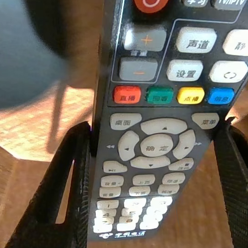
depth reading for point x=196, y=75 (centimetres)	8.9
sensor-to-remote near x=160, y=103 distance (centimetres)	9.5
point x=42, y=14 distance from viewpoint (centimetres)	15.5
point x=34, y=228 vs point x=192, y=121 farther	point x=192, y=121
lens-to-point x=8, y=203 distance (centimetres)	24.2
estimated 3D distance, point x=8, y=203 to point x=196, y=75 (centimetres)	21.0
